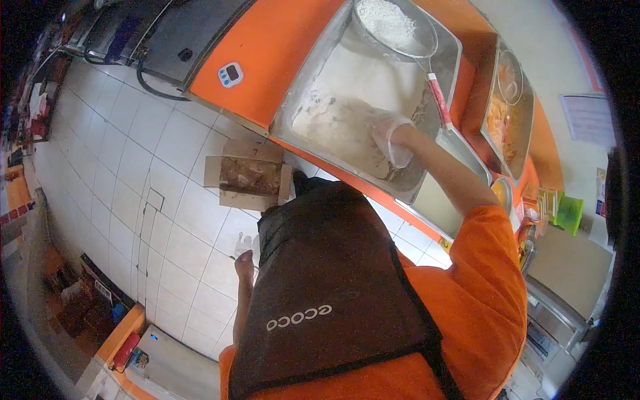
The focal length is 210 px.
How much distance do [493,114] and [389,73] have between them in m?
0.54

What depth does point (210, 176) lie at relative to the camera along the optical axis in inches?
43.45

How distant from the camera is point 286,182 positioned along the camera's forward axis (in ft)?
3.63

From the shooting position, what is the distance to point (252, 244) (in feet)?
2.59

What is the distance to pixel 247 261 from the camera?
0.66m

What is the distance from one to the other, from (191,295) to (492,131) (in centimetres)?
232.7

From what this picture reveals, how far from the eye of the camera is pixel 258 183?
46.28 inches

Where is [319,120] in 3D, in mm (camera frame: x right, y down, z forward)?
(26, -194, 480)

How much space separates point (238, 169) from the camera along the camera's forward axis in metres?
1.14

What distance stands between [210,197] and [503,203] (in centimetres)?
177.6

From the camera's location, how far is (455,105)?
1.652 ft

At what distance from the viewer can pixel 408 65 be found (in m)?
0.44

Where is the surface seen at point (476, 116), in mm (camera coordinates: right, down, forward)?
(634, -312, 527)

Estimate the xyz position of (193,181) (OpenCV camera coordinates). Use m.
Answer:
(-0.852, -0.133, 1.342)

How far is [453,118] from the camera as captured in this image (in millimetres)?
509
